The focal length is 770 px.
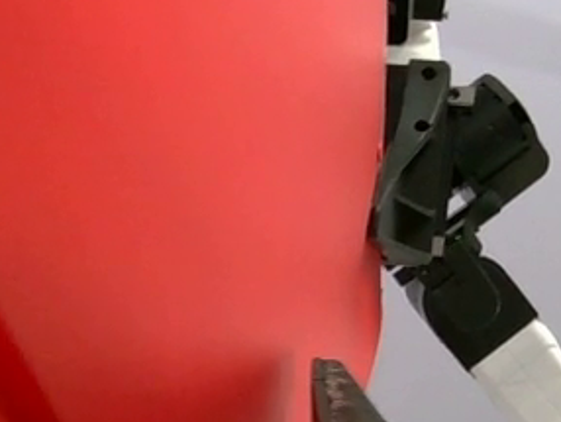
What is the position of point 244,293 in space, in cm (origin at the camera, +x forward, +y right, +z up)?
(12.0, -0.6, -1.3)

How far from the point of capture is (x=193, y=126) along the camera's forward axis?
0.10m

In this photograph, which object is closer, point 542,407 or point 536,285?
point 542,407

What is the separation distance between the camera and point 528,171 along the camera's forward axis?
0.47 m

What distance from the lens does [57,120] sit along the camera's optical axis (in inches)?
2.76

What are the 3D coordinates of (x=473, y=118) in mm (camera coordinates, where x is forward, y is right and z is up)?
(462, 114, 54)

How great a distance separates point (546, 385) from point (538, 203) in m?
0.34

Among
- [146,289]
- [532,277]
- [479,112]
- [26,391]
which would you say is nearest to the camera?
[26,391]

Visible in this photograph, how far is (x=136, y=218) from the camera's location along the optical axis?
8.4 centimetres

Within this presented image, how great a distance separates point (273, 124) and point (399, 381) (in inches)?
27.58

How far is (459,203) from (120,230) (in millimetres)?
460

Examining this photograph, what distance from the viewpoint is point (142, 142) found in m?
0.09

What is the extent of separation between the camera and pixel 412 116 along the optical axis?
1.231ft

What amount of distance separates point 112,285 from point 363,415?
47 millimetres

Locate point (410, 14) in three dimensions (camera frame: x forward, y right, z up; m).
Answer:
(0.412, 0.068, 0.101)

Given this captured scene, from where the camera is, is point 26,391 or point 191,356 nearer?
point 26,391

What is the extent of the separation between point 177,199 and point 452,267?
38.1 centimetres

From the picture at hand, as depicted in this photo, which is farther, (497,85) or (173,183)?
(497,85)

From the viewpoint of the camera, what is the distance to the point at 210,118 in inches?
4.29

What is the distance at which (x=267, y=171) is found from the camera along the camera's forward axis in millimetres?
138

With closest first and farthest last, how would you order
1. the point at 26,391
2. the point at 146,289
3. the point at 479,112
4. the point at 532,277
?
the point at 26,391 < the point at 146,289 < the point at 479,112 < the point at 532,277

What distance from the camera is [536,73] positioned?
76.1cm
